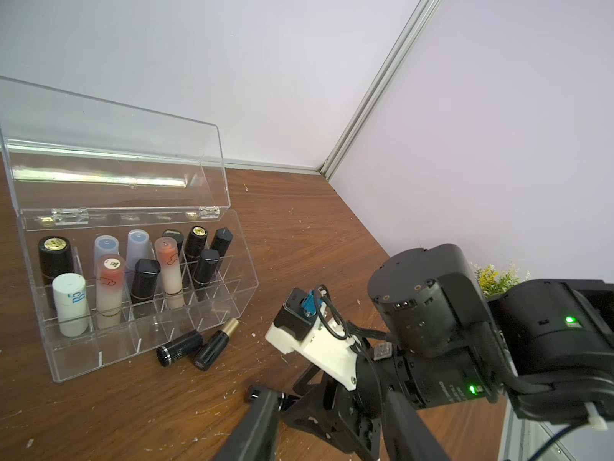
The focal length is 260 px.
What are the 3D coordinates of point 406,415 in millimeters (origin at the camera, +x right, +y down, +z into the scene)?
(30, 52, 72)

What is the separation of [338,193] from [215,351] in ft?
1.906

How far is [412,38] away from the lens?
601mm

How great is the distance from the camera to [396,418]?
0.234 feet

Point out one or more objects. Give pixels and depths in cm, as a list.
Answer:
- organizer [80, 355]: 24.9 cm
- stubby black lipstick [180, 347]: 28.0 cm
- black-and-gold lipstick [214, 344]: 29.4 cm

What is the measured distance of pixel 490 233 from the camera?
52.8cm

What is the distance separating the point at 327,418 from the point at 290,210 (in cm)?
41.8

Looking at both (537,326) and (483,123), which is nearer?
(537,326)

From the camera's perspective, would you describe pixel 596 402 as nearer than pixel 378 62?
Yes

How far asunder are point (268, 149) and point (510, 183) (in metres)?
0.533

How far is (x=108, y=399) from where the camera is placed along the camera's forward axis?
23.9 centimetres

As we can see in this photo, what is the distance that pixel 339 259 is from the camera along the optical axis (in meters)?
0.544

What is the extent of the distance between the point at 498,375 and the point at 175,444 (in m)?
0.275

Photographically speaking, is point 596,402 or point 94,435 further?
point 94,435

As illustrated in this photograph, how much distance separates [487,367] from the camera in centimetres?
16.2

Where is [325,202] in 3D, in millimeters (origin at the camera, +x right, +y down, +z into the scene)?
(54, -65, 691)

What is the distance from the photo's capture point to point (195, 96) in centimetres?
48.6

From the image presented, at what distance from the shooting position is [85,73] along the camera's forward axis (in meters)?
0.390
